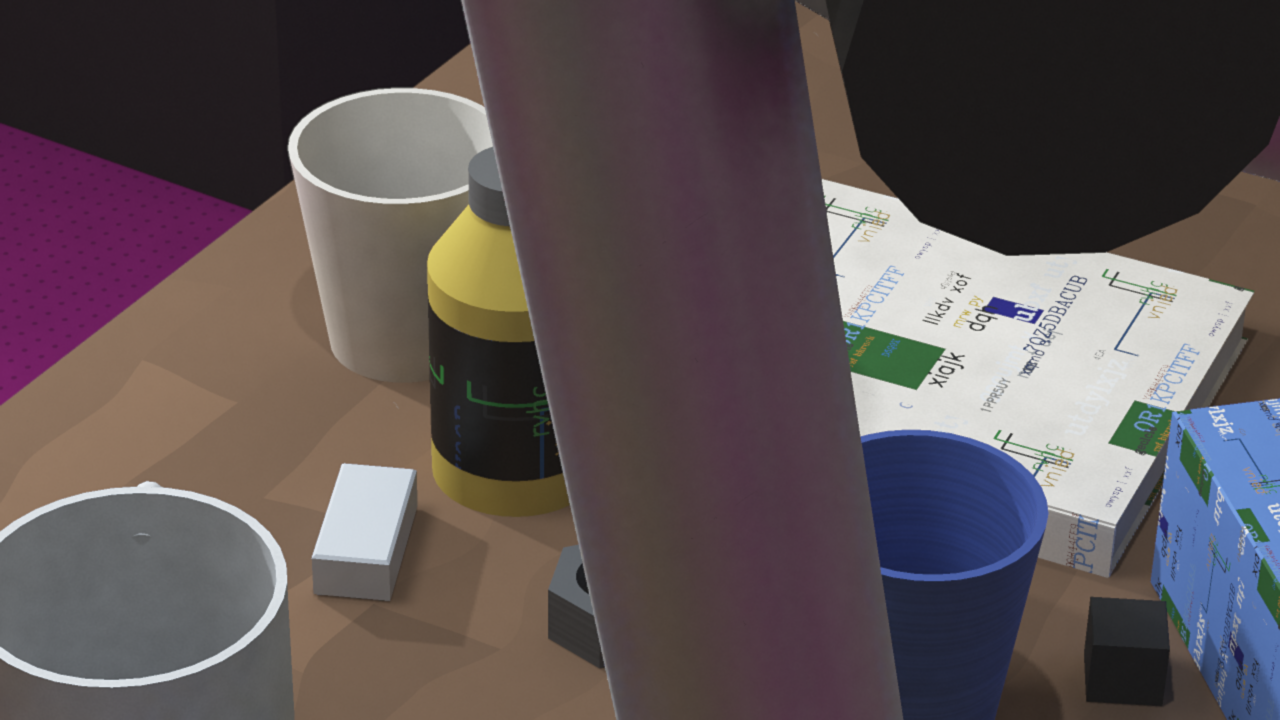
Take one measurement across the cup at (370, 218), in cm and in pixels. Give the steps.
Real span: about 9.8 cm
Edges: (334, 353), (405, 88)
Span in the image = sqrt((405 - 334)^2 + (353 - 88)^2) = 274 px
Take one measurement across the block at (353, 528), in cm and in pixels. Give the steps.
Real span: about 2.8 cm
Edges: (324, 520), (406, 543)
Span in the image = sqrt((406 - 324)^2 + (543 - 520)^2) = 85 px
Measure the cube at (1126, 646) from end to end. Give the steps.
Real span: about 3.3 cm
Edges: (1123, 703), (1130, 599)
Span in the image = sqrt((1130 - 1123)^2 + (703 - 599)^2) = 104 px
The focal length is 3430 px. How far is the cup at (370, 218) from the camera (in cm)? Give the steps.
Depth = focal length * real span / span in the image = 3430 * 9.8 / 274 = 122.7 cm
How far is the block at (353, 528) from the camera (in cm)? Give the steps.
Depth = focal length * real span / span in the image = 3430 * 2.8 / 85 = 113.0 cm
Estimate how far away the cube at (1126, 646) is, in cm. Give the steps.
Depth = focal length * real span / span in the image = 3430 * 3.3 / 104 = 108.8 cm
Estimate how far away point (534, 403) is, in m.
1.13
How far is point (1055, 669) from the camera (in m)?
1.09
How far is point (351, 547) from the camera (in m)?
1.11
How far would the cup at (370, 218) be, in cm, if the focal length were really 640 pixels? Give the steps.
Depth = focal length * real span / span in the image = 640 * 9.8 / 274 = 22.9 cm
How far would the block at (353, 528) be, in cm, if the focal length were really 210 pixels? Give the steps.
Depth = focal length * real span / span in the image = 210 * 2.8 / 85 = 6.9 cm
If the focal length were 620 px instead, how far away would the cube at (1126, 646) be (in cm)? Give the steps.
Depth = focal length * real span / span in the image = 620 * 3.3 / 104 = 19.7 cm
